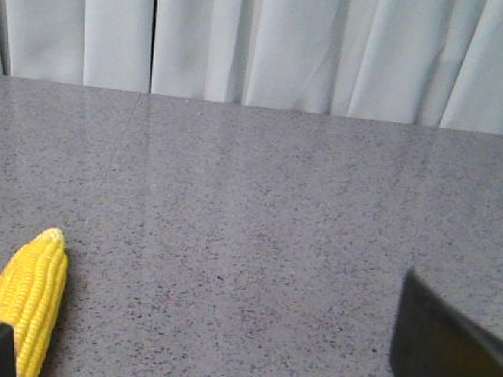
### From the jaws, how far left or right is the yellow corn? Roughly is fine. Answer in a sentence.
Laterally, the yellow corn lies away from the gripper tips by 11 cm left.

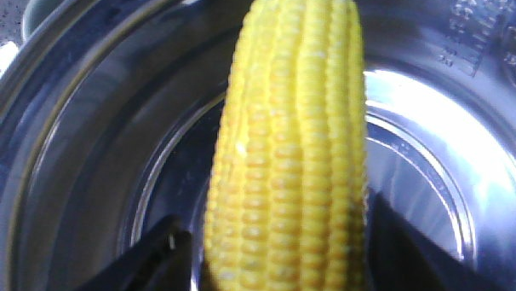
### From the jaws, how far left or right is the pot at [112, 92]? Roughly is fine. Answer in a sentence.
Laterally, the pot lies away from the gripper tips by 7 cm left.

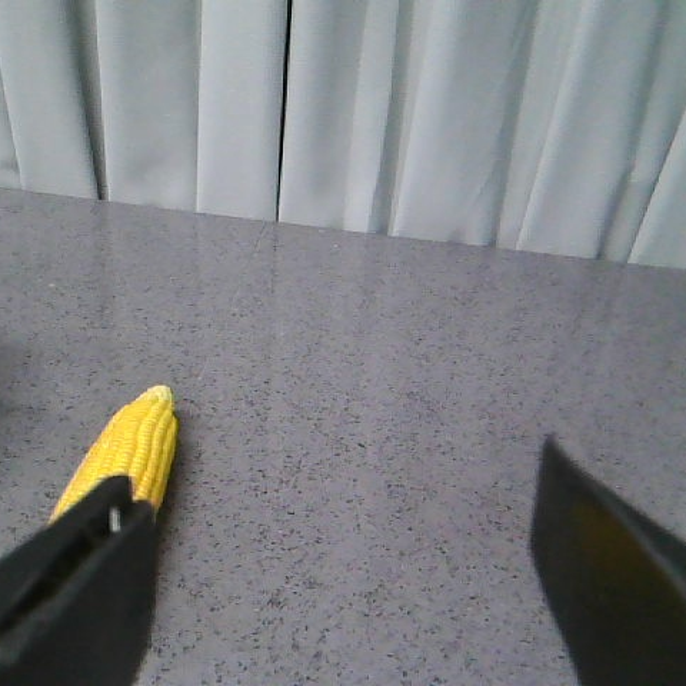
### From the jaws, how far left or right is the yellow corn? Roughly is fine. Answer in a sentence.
Laterally, the yellow corn lies away from the gripper tips by 11 cm left.

